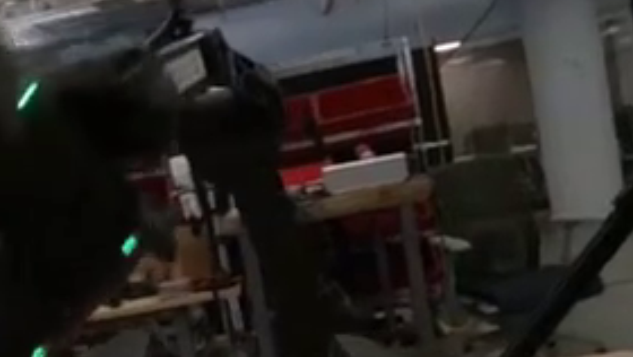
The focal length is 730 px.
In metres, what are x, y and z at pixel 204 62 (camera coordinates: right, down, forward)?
(-0.075, -0.077, 0.488)

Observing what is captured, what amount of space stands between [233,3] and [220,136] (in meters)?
4.898

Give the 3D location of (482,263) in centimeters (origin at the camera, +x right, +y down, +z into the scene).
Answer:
(77.4, 41.3, 367.2)

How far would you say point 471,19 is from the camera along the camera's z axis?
531.1 cm

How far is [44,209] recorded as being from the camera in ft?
0.852

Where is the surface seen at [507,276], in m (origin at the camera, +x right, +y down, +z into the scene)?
(0.897, 0.481, 3.706)

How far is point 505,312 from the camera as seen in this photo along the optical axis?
3452 mm

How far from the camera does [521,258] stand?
372.9 cm

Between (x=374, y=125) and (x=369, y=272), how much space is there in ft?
4.009

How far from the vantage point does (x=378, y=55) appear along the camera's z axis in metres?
5.349

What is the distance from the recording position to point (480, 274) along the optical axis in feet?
11.987

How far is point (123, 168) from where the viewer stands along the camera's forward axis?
297 millimetres

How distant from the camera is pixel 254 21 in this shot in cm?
531.0

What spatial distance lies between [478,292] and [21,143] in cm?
348.5

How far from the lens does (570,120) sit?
16.966 ft

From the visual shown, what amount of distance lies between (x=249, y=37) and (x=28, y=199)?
16.937ft
